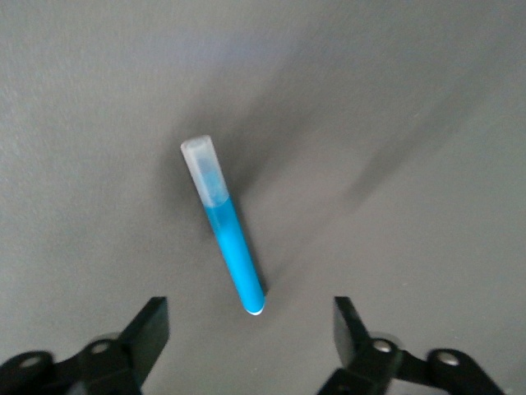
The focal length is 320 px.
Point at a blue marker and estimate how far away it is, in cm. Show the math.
Location: (224, 229)
Endpoints: (213, 230), (239, 221)
Span in the image = √((239 − 213)² + (230 − 221)²) = 28 px
Real span ≈ 1.7 cm
Depth = focal length × real span / span in the image = 320 × 1.7 / 28 = 19.4 cm
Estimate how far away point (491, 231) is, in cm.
26.6
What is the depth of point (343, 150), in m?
0.189
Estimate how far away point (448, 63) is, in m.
0.177
